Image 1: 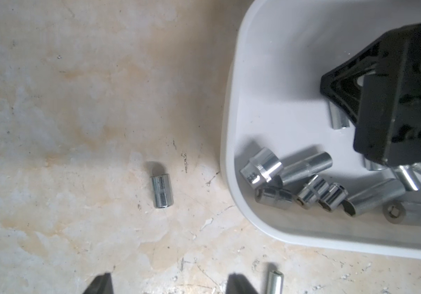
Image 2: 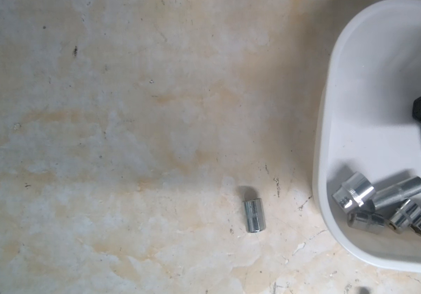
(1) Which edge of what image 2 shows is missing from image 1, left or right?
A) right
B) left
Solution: B)
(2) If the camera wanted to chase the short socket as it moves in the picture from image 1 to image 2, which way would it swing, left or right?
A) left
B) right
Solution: B)
